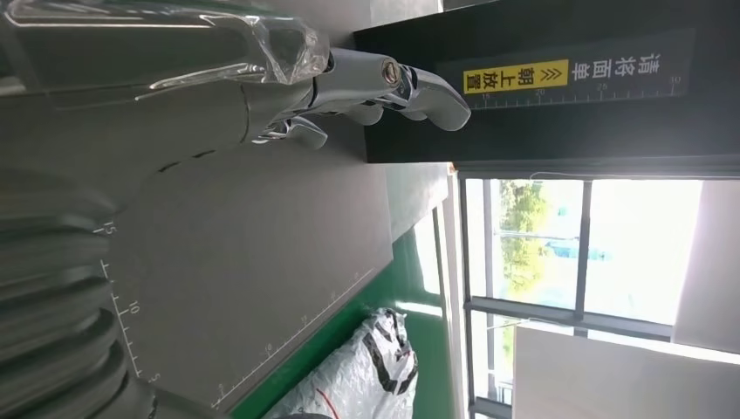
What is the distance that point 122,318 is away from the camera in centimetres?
20.2
